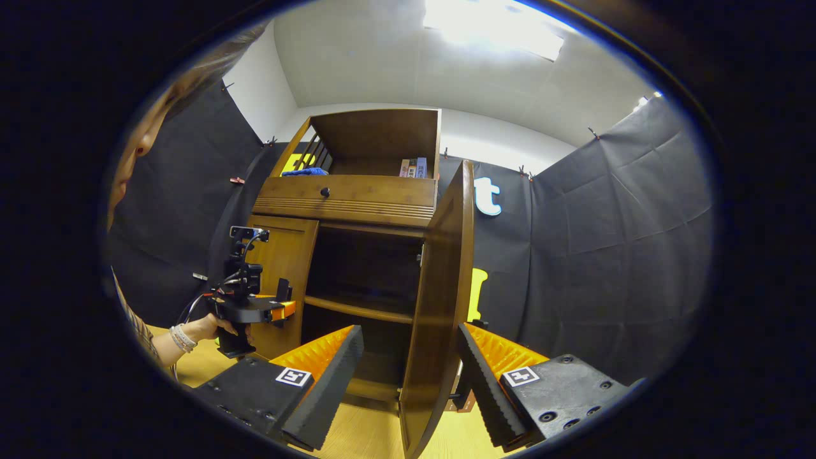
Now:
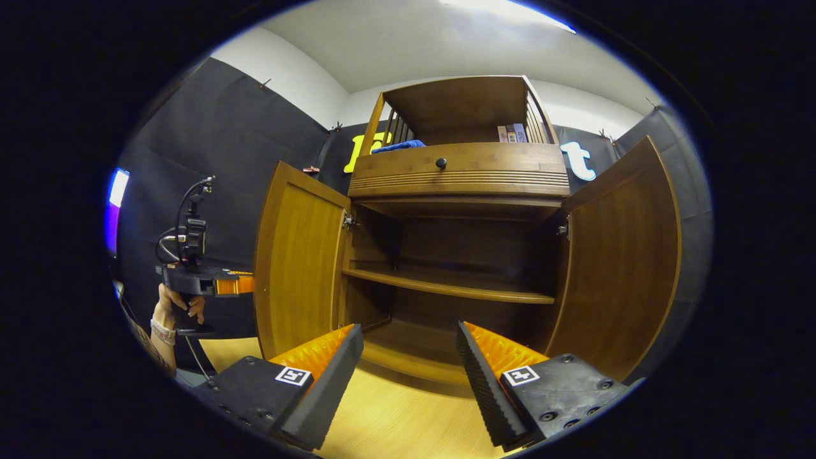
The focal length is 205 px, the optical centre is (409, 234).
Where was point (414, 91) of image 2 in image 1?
[338, 118]
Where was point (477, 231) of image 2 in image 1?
[366, 256]
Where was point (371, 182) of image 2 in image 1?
[271, 202]
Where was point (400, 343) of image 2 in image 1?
hidden
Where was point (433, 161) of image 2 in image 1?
[320, 189]
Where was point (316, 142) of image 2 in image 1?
[249, 154]
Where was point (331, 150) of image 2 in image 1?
[259, 164]
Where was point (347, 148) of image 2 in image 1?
[272, 164]
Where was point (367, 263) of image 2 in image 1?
hidden
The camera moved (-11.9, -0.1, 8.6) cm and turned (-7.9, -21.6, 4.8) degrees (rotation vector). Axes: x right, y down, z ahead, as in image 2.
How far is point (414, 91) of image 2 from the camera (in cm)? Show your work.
In image 1: (338, 118)
Lens distortion: too large to triangulate
Depth ≈ 68.5 cm
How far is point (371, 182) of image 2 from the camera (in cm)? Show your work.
In image 1: (271, 202)
Lens distortion: too large to triangulate
Depth ≈ 56.0 cm
